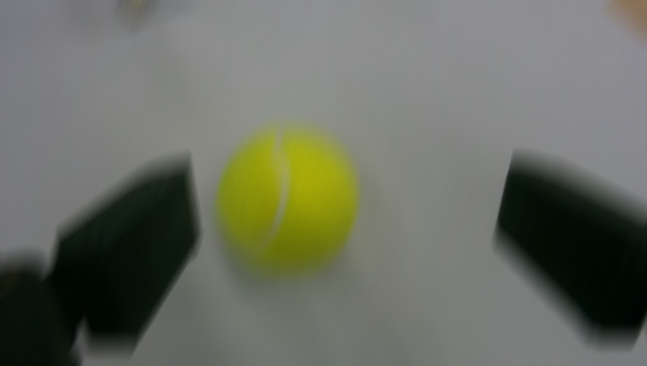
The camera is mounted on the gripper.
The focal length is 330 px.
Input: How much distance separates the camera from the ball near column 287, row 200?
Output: approx. 13.1 centimetres
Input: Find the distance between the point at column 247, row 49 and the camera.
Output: approx. 23.7 centimetres
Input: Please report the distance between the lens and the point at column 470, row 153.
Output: approx. 21.6 centimetres
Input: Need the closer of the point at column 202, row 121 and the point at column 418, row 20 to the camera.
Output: the point at column 202, row 121
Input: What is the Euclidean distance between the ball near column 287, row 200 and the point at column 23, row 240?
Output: approx. 15.4 centimetres
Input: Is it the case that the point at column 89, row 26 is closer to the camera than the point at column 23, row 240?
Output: no
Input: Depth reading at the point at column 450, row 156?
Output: approx. 21.4 centimetres
